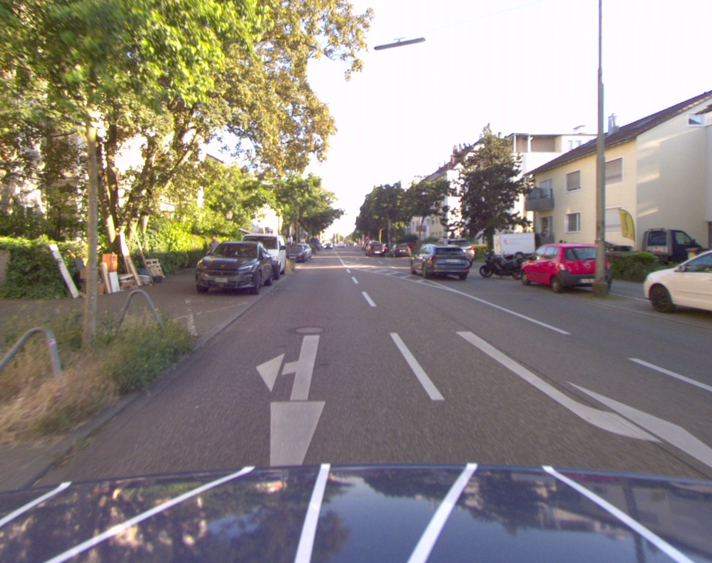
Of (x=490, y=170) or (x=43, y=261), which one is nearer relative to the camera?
(x=43, y=261)

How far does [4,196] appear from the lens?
17.7m

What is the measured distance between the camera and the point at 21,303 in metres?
10.1

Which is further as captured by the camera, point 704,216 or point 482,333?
point 704,216

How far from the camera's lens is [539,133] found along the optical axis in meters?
43.8

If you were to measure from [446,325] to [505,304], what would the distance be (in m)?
3.94

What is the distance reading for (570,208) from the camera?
113 ft

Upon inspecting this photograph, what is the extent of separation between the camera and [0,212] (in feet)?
57.6

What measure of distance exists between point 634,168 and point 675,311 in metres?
21.5

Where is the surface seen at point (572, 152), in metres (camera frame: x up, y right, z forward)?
(11.15, 18.29, 37.80)

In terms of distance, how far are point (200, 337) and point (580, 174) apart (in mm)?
33309

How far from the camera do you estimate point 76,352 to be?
510cm

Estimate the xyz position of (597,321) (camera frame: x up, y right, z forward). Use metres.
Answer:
(-0.80, 5.03, 9.63)

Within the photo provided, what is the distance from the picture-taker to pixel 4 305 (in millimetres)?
9896

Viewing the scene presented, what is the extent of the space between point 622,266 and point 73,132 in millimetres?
18416

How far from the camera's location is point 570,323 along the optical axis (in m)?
9.27

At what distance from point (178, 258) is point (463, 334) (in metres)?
15.1

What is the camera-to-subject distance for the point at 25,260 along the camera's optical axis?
10531 mm

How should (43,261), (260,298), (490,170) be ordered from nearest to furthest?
1. (43,261)
2. (260,298)
3. (490,170)

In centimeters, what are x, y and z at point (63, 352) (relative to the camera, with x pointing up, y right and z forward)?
(-83, -347, 494)

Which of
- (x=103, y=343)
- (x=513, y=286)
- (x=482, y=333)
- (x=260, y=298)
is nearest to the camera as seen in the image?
(x=103, y=343)

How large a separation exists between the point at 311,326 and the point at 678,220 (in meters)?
27.8

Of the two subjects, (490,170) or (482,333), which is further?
(490,170)
